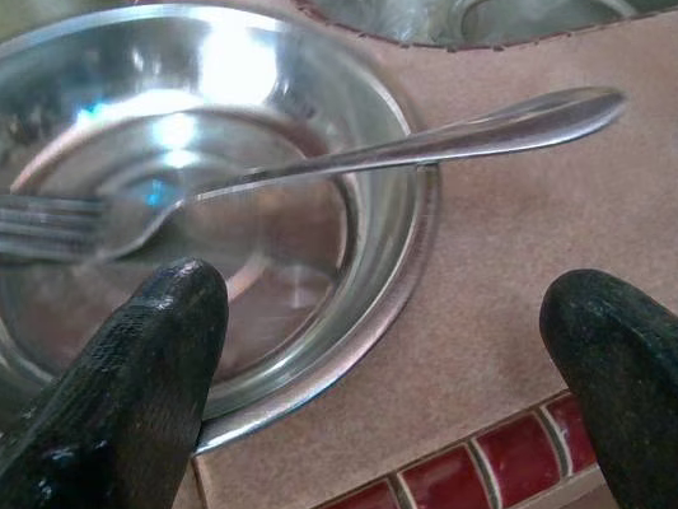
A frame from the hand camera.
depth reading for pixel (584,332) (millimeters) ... 87
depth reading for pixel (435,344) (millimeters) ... 135
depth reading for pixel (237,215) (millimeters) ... 167
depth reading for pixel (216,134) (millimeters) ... 180
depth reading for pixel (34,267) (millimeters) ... 151
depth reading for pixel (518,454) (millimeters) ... 120
